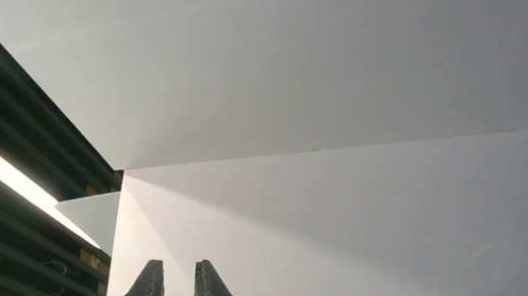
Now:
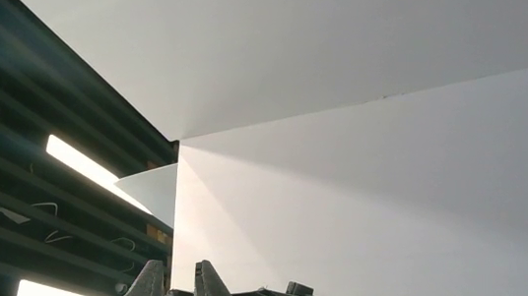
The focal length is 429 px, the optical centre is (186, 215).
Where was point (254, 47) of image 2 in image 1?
[202, 93]
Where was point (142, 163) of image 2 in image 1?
[81, 187]
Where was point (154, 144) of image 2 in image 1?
[95, 168]
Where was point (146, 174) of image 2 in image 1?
[87, 200]
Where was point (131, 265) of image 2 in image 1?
[61, 289]
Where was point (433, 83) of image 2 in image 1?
[354, 142]
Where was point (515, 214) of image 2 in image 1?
[415, 262]
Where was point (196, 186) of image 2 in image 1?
[137, 215]
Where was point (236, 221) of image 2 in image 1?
[174, 252]
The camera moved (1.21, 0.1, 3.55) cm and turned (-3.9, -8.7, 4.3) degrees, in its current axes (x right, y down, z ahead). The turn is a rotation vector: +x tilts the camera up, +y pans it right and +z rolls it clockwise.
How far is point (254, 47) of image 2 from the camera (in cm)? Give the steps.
Match in image 1: (202, 93)
Lens distortion: small
Without the rotation = (202, 93) rotated by (3.9, 8.7, -4.3) degrees = (258, 55)
Parallax in y = 55 - 47 = 8 px, too small to triangulate
Depth by eye: about 67.5 cm
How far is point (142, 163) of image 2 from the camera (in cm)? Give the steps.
Match in image 1: (81, 187)
Lens distortion: small
Without the rotation = (81, 187) rotated by (3.9, 8.7, -4.3) degrees = (145, 164)
Parallax in x = 145 - 142 = 3 px, too small to triangulate
Depth by eye: about 287.4 cm
